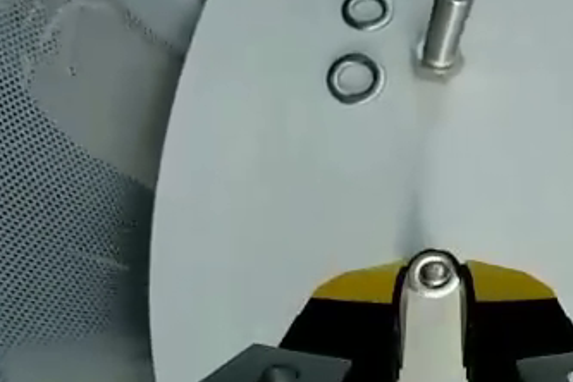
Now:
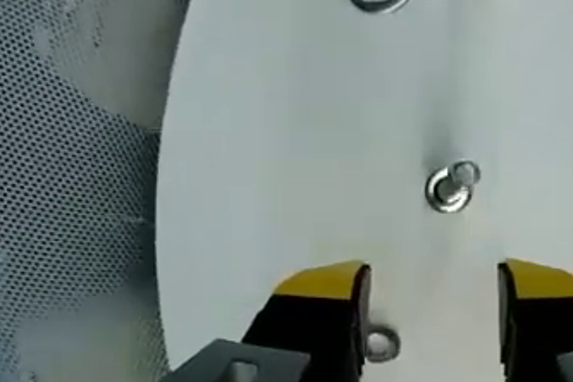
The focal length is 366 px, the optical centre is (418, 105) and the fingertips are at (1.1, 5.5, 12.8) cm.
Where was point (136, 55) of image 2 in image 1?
[129, 117]
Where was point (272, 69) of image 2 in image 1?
[258, 149]
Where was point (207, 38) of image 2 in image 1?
[197, 112]
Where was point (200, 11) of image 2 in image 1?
[190, 85]
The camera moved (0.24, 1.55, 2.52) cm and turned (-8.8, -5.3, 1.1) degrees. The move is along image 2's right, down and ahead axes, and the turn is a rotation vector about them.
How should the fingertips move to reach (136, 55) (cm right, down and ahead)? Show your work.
Same point in image 1: (129, 117)
Lens distortion: too large to triangulate
Depth ≈ 18.9 cm
Right of the camera ≈ -18.8 cm
Down from the camera ≈ -3.3 cm
Offset = (right, down, depth) - fingertips = (-18.8, -3.3, 18.9) - (1.1, 5.5, 12.8) = (-19.9, -8.8, 6.1) cm
Between the fingers? no
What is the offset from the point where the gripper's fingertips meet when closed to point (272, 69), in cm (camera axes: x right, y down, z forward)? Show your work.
Same point in image 1: (258, 149)
Lens distortion: too large to triangulate
Depth ≈ 17.8 cm
Right of the camera ≈ -7.5 cm
Down from the camera ≈ -1.8 cm
Offset = (right, down, depth) - fingertips = (-7.5, -1.8, 17.8) - (1.1, 5.5, 12.8) = (-8.6, -7.3, 5.0) cm
Between the fingers? no
